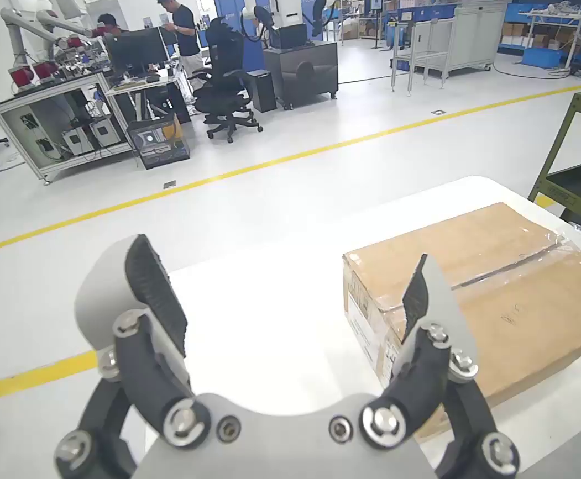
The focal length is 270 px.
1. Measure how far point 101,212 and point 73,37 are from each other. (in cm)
195.3
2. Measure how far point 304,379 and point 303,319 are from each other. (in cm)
9.8
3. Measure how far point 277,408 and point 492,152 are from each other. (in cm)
221.4
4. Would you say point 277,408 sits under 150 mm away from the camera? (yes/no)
No.
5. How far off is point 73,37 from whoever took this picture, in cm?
232.0
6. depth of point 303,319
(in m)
0.450
